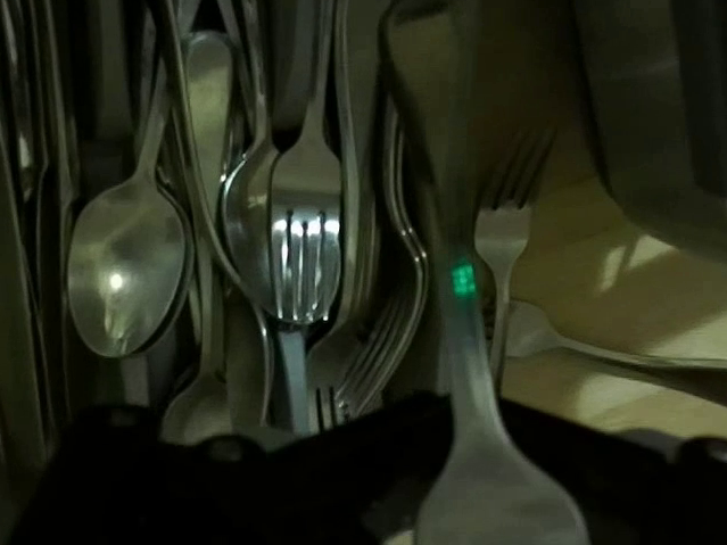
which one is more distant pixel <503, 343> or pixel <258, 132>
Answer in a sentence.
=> Pixel <503, 343> is further.
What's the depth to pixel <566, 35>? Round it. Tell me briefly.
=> 34 centimetres.
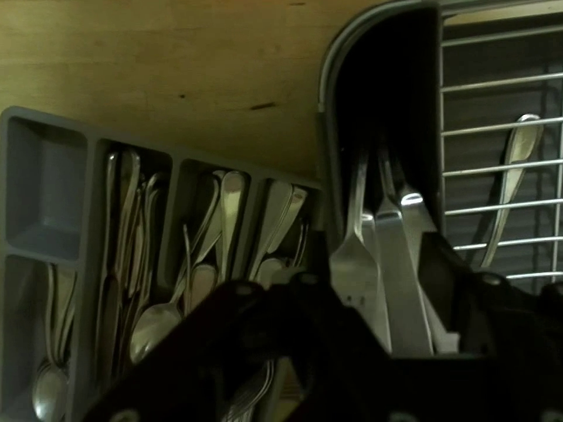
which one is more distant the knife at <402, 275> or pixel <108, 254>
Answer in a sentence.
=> Pixel <108, 254> is further.
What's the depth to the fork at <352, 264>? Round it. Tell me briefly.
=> 19 centimetres.
